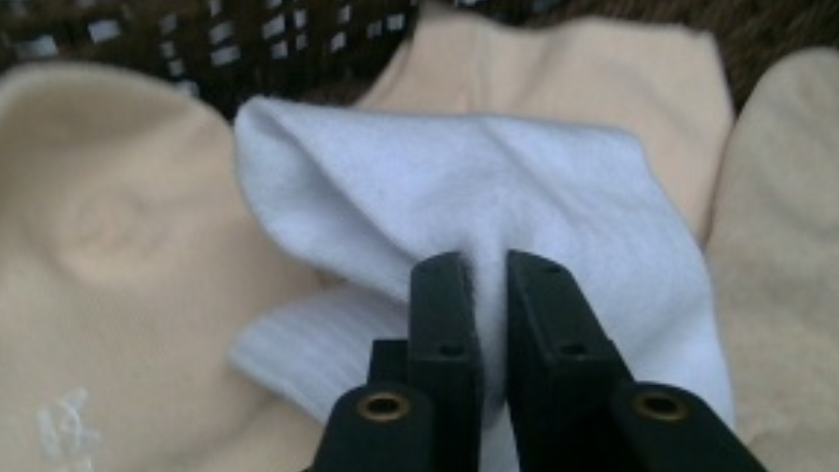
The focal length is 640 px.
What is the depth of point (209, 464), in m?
0.118
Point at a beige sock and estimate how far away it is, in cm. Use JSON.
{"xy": [594, 71], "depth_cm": 18.5}
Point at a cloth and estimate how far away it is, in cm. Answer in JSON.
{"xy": [379, 189], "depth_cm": 11.2}
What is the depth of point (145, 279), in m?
0.145
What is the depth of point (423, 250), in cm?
10.6
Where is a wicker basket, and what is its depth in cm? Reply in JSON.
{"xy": [247, 7], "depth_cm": 15.6}
